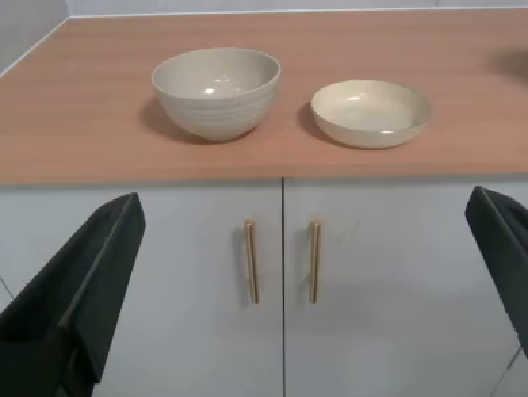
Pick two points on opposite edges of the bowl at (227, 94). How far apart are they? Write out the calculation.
Actual size ≈ 12.5 cm
Endpoints: (157, 94), (276, 94)
Apparent size = 276 - 157 = 119 px
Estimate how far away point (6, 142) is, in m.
0.51
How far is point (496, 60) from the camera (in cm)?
72.5
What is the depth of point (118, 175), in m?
0.47
